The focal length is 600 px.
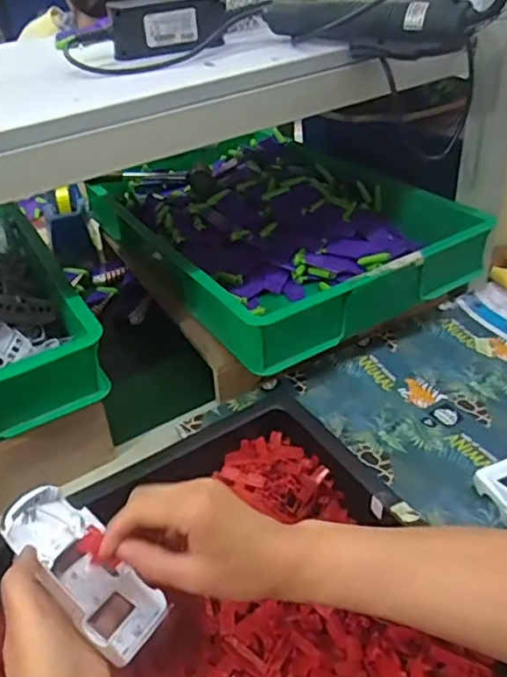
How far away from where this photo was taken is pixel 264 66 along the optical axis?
54.7 cm

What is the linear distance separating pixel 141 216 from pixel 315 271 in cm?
26.4

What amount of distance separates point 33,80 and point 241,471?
0.413m

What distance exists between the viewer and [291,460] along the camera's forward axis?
0.549 meters

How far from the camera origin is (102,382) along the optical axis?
1.917ft

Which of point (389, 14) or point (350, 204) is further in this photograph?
point (350, 204)

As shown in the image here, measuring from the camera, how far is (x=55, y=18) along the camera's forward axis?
1.224 meters

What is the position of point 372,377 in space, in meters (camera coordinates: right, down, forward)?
(0.142, 0.046, 0.728)

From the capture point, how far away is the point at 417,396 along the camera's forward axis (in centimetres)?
71.1

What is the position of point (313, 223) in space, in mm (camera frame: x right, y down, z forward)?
(83, -161, 835)

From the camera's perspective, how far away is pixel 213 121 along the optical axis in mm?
523

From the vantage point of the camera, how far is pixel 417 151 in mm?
968

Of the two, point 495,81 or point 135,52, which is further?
point 495,81

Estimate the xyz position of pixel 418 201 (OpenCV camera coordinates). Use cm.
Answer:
(22.8, -19.0, 82.9)

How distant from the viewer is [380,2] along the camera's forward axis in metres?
0.522

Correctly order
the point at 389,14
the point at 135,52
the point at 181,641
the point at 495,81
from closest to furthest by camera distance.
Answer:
the point at 181,641
the point at 389,14
the point at 135,52
the point at 495,81

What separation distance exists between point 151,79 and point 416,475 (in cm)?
46.1

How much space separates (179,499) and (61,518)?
0.349 ft

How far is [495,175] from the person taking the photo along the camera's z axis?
814mm

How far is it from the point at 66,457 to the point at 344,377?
1.084 ft

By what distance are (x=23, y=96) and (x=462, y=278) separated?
0.553m

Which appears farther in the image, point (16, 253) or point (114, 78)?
point (16, 253)

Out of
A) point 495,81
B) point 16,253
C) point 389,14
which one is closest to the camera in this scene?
point 389,14
